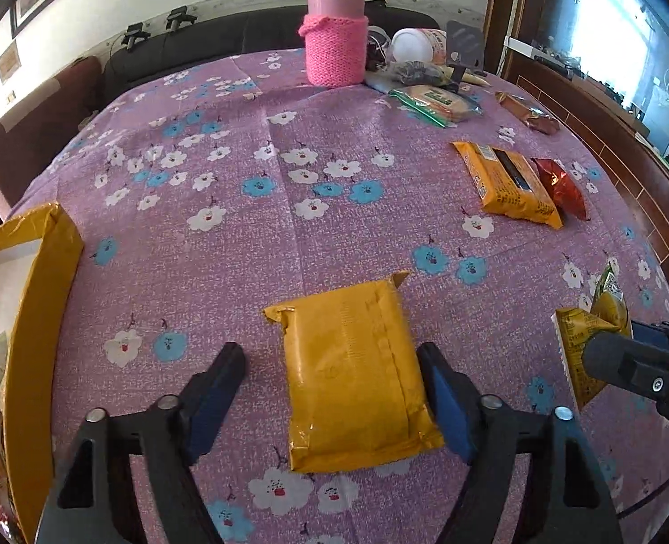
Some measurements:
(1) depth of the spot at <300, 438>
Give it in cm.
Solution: 8.2
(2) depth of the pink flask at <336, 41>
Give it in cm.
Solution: 23.9
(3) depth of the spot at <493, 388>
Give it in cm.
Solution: 11.1
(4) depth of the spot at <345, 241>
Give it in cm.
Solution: 15.7
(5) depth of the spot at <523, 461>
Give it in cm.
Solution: 8.8
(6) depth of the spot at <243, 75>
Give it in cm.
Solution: 34.4
